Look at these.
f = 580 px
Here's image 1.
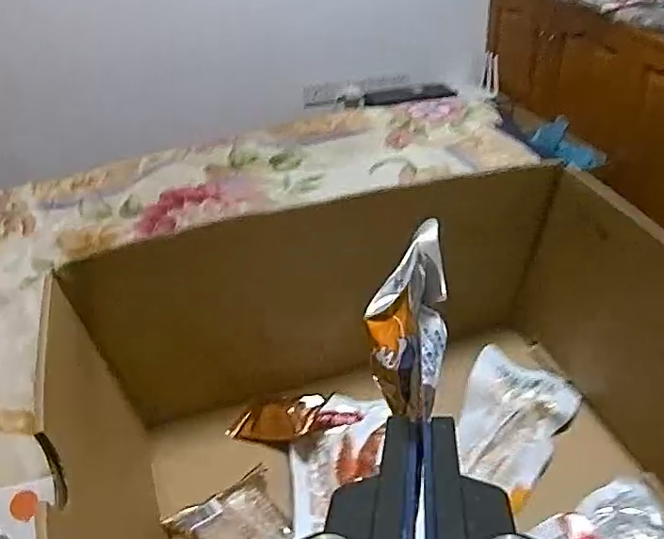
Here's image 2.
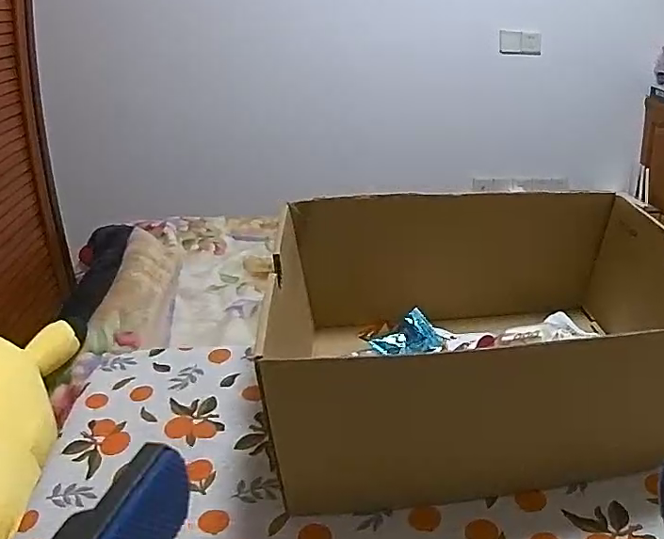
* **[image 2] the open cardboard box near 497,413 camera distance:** 298 millimetres
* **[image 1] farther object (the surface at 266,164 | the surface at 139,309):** The surface at 266,164
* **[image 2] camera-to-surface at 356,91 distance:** 2097 millimetres
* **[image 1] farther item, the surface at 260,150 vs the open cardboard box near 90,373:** The surface at 260,150
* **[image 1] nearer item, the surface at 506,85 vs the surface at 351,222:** The surface at 351,222
